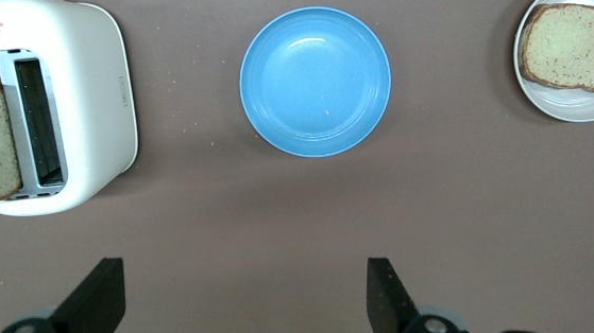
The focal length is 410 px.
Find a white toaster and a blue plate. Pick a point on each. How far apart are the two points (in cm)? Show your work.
White toaster: pixel (55, 53), depth ≈ 39.4 cm
Blue plate: pixel (316, 69), depth ≈ 55.5 cm
Gap in the image plane ≈ 26.7 cm
Depth gap = 55.5 − 39.4 = 16.1 cm
Straight-line distance = √(gap in the image plane² + depth gap²) = √(26.7² + 16.1²) = 31.2 cm
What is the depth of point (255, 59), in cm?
54.3
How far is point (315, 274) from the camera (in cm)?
61.3
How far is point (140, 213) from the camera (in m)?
0.59
